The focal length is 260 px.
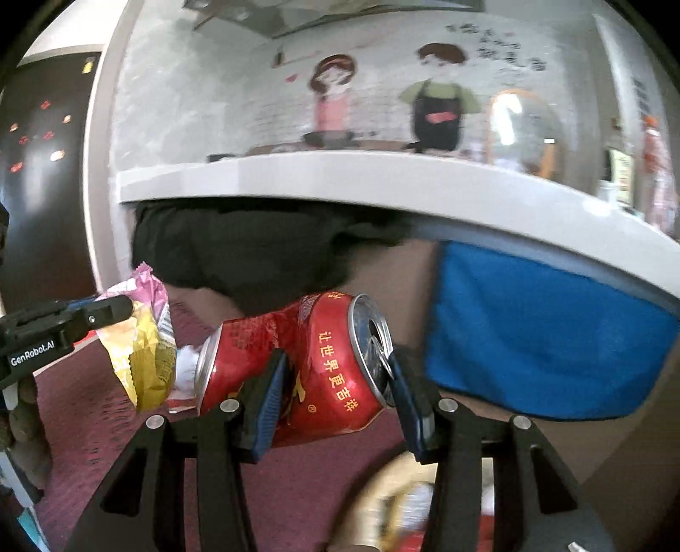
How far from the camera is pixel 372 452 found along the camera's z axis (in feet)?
0.939

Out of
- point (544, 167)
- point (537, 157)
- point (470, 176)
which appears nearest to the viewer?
point (470, 176)

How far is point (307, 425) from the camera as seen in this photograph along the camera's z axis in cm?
9.7

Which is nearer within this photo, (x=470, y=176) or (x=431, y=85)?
(x=470, y=176)

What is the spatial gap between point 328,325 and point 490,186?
17.7 centimetres

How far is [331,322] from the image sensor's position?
10.3 cm

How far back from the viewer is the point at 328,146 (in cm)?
81.4

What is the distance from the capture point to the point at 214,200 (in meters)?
0.378

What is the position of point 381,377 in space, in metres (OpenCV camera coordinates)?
(0.018, 0.037, 0.104)

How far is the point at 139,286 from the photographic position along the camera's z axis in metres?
0.142

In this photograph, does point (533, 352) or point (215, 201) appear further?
point (215, 201)

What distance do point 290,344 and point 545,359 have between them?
253 mm

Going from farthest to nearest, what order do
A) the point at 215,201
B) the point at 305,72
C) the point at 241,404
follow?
1. the point at 305,72
2. the point at 215,201
3. the point at 241,404

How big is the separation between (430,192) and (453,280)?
0.084 m

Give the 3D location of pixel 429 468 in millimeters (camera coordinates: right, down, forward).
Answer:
(109, 216, 244)

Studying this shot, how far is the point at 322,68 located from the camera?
0.703 m

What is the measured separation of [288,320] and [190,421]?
6.9 cm

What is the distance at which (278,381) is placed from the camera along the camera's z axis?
95 millimetres

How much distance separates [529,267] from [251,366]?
0.236 m

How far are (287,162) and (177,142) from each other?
2.640 ft

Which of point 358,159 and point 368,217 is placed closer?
point 358,159

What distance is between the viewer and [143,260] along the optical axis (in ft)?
1.636

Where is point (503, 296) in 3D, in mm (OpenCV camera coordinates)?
(154, 8, 210)
